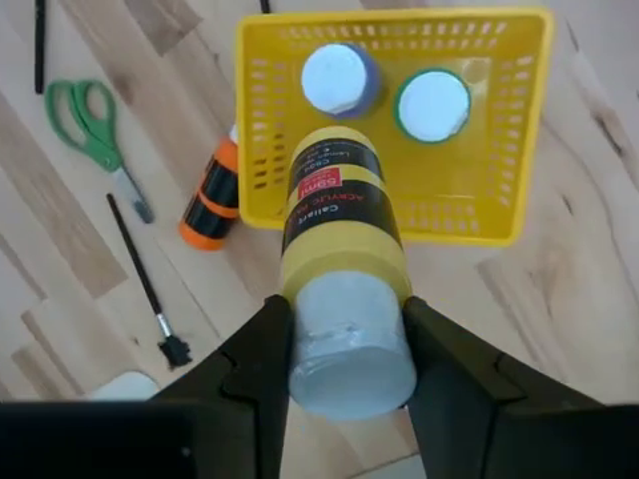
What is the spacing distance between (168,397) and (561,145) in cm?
26.9

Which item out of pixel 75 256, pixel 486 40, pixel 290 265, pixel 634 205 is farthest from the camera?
pixel 75 256

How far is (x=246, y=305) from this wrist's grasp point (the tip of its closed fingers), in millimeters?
237

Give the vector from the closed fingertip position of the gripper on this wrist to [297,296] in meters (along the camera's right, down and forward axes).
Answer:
(-0.012, -0.006, -0.010)

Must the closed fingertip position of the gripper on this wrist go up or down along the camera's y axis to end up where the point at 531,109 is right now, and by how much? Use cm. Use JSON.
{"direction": "up", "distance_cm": 8.0}

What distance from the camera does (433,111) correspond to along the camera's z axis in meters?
0.17

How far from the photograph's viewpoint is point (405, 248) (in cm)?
29.6

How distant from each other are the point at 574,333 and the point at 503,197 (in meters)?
0.12

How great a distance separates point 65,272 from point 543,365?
0.38 metres

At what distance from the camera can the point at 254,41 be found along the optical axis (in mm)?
233

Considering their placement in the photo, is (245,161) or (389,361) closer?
(389,361)

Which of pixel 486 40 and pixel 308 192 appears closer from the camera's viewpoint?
pixel 308 192

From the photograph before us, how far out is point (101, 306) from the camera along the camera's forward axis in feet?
1.21

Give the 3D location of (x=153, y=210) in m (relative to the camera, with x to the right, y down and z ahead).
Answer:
(-0.129, -0.022, 0.330)

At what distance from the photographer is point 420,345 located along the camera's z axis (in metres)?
0.09

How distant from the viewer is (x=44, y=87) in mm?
321

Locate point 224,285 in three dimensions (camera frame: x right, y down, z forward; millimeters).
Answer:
(-75, 36, 335)

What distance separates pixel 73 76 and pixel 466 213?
0.29m

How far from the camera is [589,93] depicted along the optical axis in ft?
0.82

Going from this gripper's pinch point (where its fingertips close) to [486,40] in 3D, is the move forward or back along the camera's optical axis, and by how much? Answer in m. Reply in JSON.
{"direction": "forward", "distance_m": 0.118}

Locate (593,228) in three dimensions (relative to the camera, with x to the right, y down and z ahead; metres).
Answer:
(0.167, -0.007, 0.267)

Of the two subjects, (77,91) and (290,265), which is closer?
(290,265)

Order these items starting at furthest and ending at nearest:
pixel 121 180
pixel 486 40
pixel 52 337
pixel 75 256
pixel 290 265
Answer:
pixel 52 337 > pixel 75 256 > pixel 121 180 > pixel 486 40 > pixel 290 265

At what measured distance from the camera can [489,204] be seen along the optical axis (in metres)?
0.25

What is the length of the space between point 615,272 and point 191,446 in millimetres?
305

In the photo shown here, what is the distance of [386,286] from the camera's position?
0.322 ft

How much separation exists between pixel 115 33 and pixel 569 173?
31.3cm
